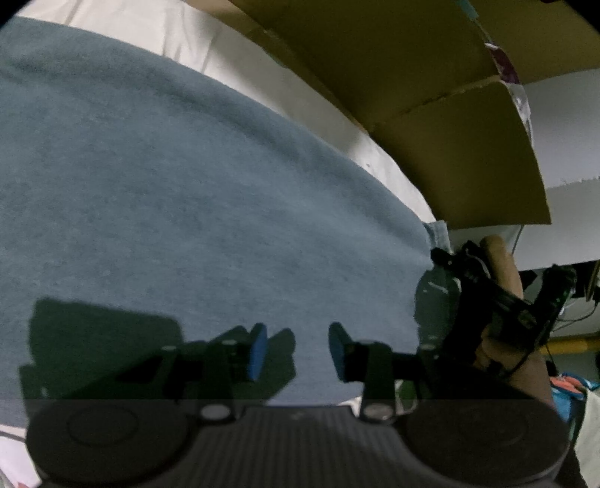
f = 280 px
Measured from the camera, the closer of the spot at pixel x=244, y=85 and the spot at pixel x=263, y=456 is the spot at pixel x=263, y=456.
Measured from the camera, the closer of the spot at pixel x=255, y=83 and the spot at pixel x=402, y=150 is the spot at pixel x=255, y=83.
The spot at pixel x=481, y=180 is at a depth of 0.357 m.
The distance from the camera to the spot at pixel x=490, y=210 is 0.388 m.
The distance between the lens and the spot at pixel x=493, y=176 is 0.338 m.
